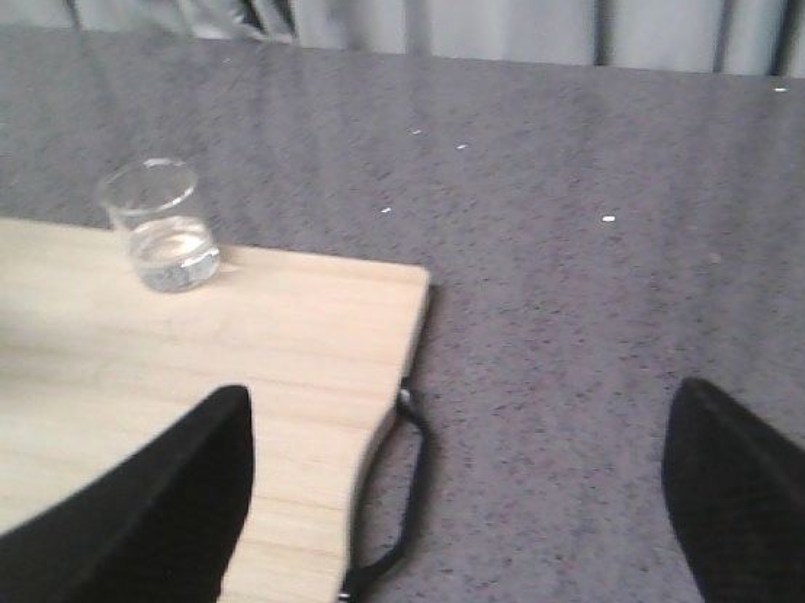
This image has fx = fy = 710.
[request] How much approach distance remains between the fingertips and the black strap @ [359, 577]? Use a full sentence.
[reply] The gripper's remaining advance to be level with the black strap @ [359, 577] is 12.0 cm.
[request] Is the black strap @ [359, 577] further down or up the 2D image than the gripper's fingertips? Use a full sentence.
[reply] The black strap @ [359, 577] is further down in the 2D image.
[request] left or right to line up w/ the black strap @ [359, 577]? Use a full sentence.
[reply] In the photo, the black strap @ [359, 577] is found to the left of the gripper.
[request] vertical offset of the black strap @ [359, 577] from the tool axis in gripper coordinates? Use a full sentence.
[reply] The gripper's vertical error to the black strap @ [359, 577], expressed in its own frame, is 15.3 cm down.
